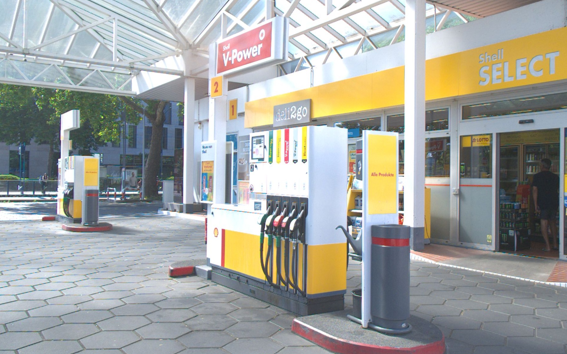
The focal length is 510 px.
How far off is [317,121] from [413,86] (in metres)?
4.38

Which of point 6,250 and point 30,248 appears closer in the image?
point 6,250

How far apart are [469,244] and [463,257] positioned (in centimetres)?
70

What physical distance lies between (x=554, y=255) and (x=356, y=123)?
690 centimetres

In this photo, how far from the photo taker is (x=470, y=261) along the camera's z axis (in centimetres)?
900

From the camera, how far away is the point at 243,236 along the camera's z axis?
646cm

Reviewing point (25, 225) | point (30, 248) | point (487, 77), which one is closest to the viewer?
point (487, 77)

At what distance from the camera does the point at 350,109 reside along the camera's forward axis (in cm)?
1246

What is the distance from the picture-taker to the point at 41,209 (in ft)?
80.2

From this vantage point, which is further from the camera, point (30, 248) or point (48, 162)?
point (48, 162)

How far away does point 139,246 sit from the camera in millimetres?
10844

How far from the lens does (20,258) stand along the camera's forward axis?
919 centimetres

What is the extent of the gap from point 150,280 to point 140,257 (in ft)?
6.42

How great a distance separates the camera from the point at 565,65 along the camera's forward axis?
26.7 ft

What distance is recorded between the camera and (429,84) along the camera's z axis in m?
10.4

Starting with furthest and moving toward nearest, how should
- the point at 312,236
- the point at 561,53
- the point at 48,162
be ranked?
1. the point at 48,162
2. the point at 561,53
3. the point at 312,236

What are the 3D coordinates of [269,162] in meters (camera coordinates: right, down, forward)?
(-0.17, -0.16, 5.97)

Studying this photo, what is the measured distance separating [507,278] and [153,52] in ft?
54.1

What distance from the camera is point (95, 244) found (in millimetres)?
11085

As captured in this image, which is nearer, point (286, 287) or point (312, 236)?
point (312, 236)

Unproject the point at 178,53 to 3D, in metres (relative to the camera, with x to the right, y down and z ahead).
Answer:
(-3.84, -4.35, 18.85)

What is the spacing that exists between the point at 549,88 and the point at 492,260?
2.97 meters

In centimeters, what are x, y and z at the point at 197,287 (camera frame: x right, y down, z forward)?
(-120, 147, 718)
